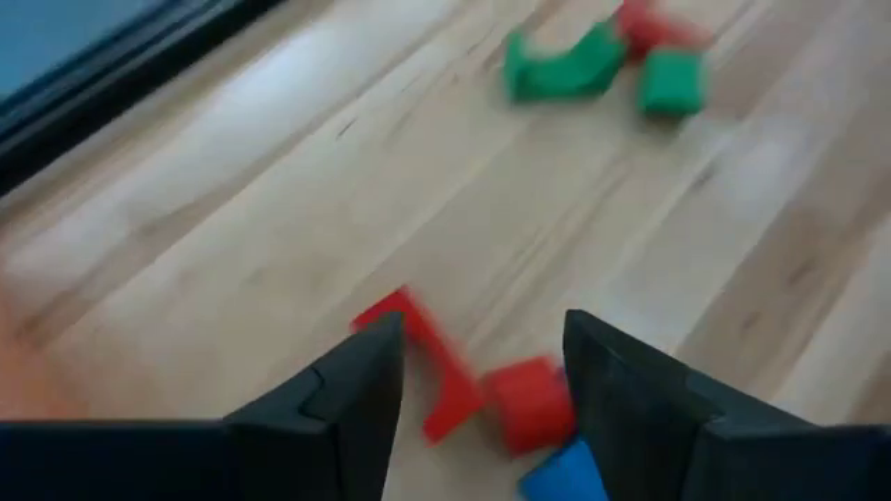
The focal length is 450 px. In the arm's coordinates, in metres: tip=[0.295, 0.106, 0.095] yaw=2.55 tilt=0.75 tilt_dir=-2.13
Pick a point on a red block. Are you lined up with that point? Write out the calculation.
Red block: pixel (526, 390)
Going straight down, the gripper lands at: (480, 383)
Gap right in the image ≈ 0.019 m
Gap up in the image ≈ -0.004 m
Image right, in the arm's axes = (cos(yaw), sin(yaw)) = (cos(2.55), sin(2.55)) = (-0.830, 0.558)
Image up, in the arm's axes = (-sin(yaw), cos(yaw)) = (-0.558, -0.830)
Move = gap right × image right + gap up × image up = 0.019 × (-0.830, 0.558) + (-0.004) × (-0.558, -0.830) = (-0.014, 0.014) m
Goal = tip + move = (0.295, 0.106) + (-0.014, 0.014) = (0.281, 0.120) m
Length of the move = √((-0.014)² + 0.014²) = 0.01980 m
Lined up (within 0.02 m)? 0.01980 < 0.02, so yes
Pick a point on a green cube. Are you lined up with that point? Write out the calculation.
Green cube: pixel (673, 74)
Going straight down, the gripper lands at: (480, 383)
Gap right in the image ≈ 0.110 m
Gap up in the image ≈ 0.162 m
Image right, in the arm's axes = (cos(yaw), sin(yaw)) = (cos(2.55), sin(2.55)) = (-0.830, 0.558)
Image up, in the arm's axes = (-sin(yaw), cos(yaw)) = (-0.558, -0.830)
Move = gap right × image right + gap up × image up = 0.110 × (-0.830, 0.558) + 0.162 × (-0.558, -0.830) = (-0.182, -0.073) m
Goal = tip + move = (0.295, 0.106) + (-0.182, -0.073) = (0.113, 0.033) m
Length of the move = √((-0.182)² + (-0.073)²) = 0.196 m
Lined up (within 0.02 m)? 0.196 ≥ 0.02, so no
